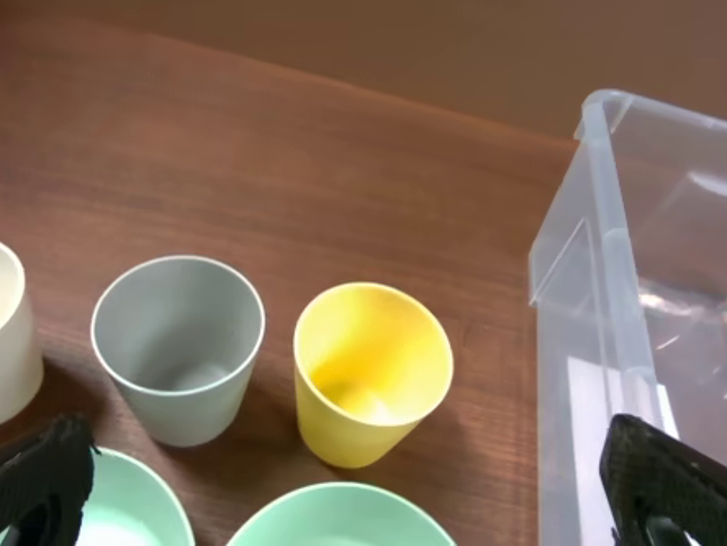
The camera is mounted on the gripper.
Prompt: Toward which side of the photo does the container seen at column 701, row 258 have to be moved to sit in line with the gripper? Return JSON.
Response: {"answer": "left"}

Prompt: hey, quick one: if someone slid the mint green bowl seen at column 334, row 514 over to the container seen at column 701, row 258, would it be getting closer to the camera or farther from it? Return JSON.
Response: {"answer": "farther"}

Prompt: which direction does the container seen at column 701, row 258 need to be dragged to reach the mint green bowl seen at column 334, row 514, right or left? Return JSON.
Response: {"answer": "left"}

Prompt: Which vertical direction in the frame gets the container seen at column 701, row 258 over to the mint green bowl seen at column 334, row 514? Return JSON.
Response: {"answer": "down"}

